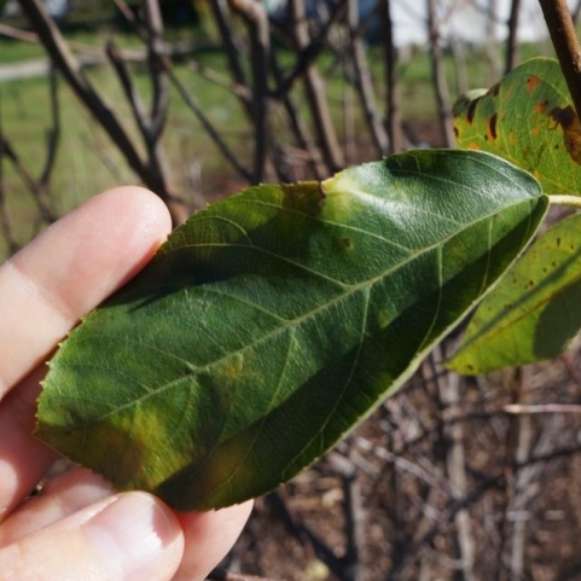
Q: What distance is the spot at (412, 249) from the camera at? A rough figure will do.
A: Around 16 cm.
Q: What distance is the spotted leaf at (280, 324) from the camera at? A rough figure will do.
A: Around 17 cm.
Q: What distance is the spot at (205, 407) from the camera at? A rough figure will do.
A: Around 17 cm.
Q: What distance is the spot at (540, 324) from the camera at? A rough figure will do.
A: Around 19 cm.
Q: What distance is the spot at (388, 248) from the camera at? A rough figure will do.
A: Around 16 cm.
Q: Determine the distance from the spot at (540, 324) to the spotted leaf at (280, 324). A rough figure will do.
A: Around 5 cm.
Q: How far are the spot at (205, 407) and the spot at (388, 248) from each other? A rough figure will do.
A: Around 4 cm.
